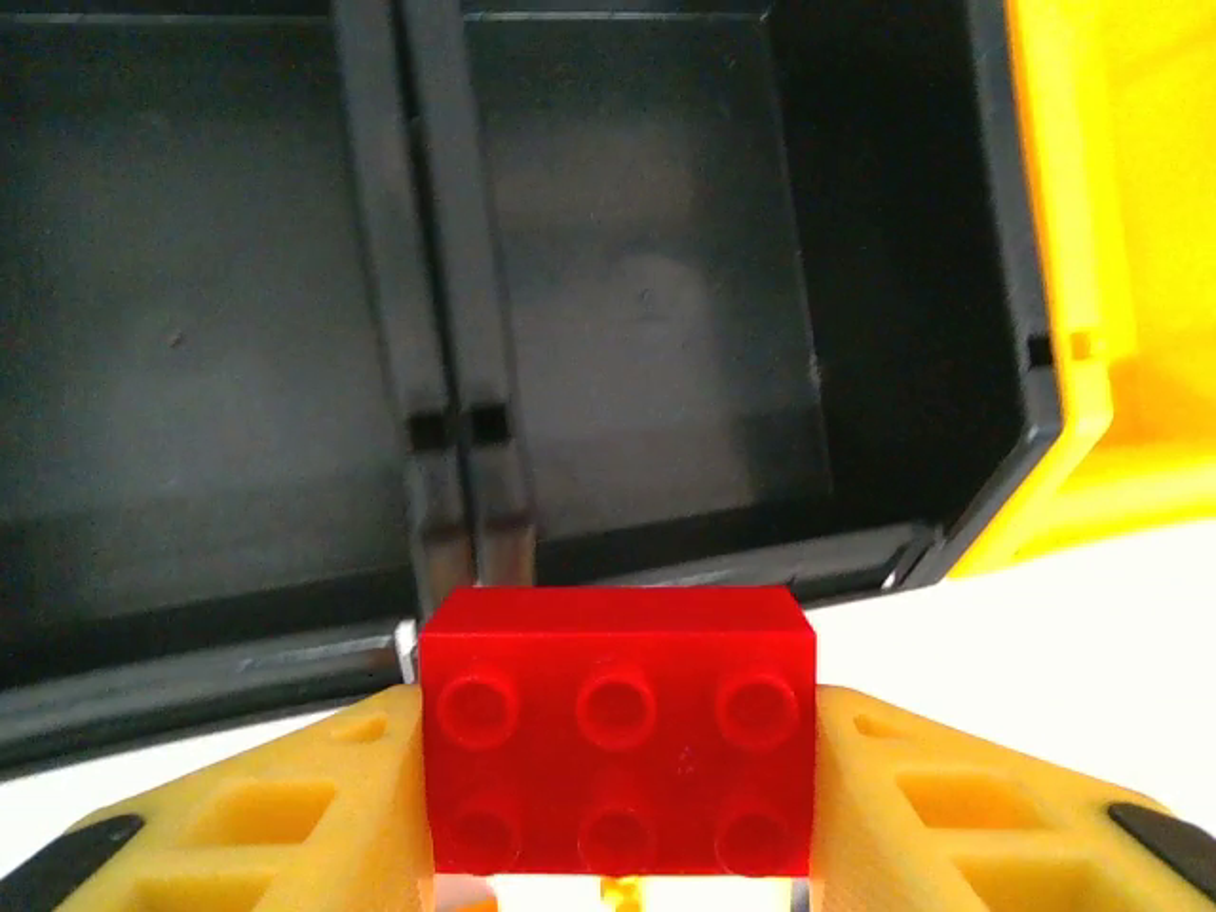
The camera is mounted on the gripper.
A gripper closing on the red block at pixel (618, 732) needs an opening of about 4.3 cm.
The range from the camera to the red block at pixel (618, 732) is 8.2 cm.
